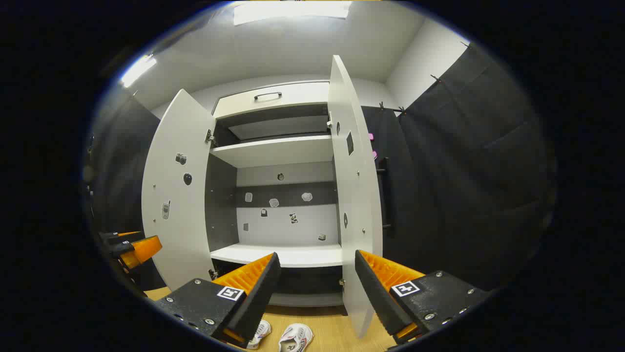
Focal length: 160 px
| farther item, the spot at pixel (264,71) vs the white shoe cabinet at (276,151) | the spot at pixel (264,71) |
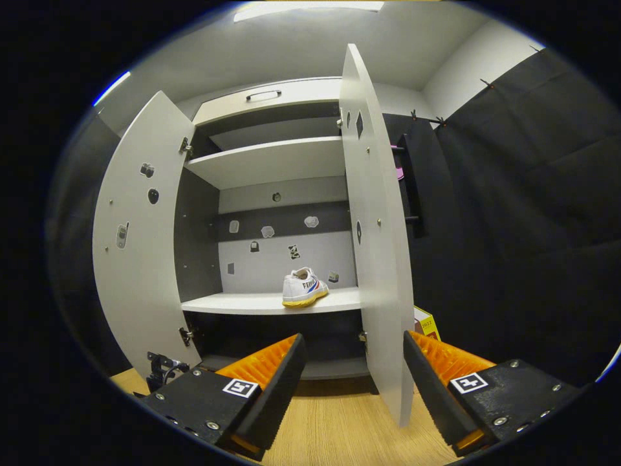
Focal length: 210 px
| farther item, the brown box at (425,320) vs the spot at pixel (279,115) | the spot at pixel (279,115) |
